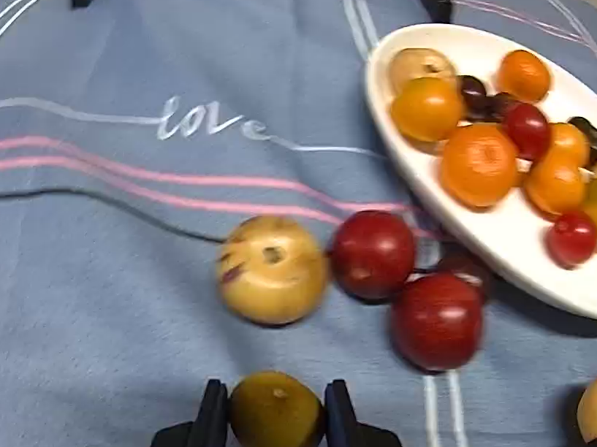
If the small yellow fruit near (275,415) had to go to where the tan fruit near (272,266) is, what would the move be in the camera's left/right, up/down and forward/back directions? 0.0 in left / 1.5 in up / 2.5 in forward
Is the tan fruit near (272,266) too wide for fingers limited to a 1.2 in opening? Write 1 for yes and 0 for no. 1
